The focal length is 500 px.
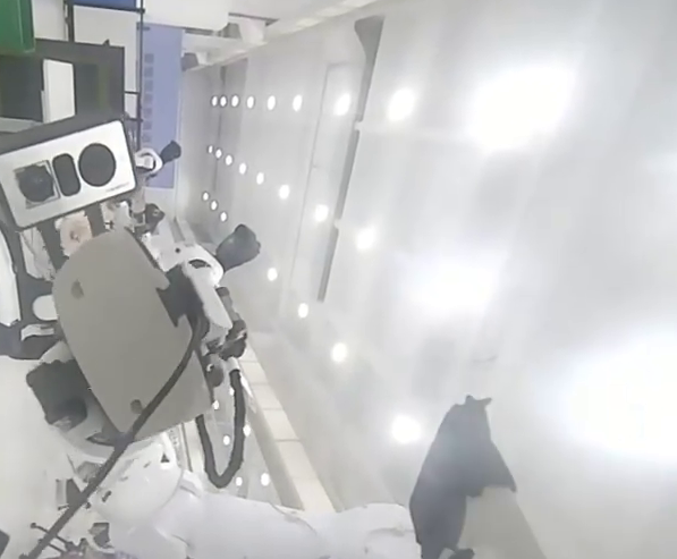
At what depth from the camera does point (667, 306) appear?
422.7 cm

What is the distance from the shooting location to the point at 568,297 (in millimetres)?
4641

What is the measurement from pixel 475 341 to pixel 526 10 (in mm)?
2720

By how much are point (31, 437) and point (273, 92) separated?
17.084 feet

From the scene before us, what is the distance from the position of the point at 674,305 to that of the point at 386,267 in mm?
2517

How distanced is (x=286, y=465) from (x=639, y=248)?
3.669 metres

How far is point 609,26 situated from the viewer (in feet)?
15.876

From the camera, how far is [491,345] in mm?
5011

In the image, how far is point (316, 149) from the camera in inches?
285.86

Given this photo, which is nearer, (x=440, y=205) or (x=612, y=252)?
(x=612, y=252)

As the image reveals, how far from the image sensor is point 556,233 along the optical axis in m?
4.799

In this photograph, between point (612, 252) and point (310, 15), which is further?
point (310, 15)

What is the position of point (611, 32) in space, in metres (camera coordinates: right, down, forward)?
(1.796, -1.636, 4.821)

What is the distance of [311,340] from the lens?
22.551 feet

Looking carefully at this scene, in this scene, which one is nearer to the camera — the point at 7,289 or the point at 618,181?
the point at 7,289

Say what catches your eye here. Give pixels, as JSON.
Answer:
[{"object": "thin black zip tie", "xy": [89, 489]}]

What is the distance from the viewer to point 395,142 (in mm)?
6196

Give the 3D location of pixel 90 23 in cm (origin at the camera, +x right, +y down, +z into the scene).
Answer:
(-251.7, -250.6, 522.7)
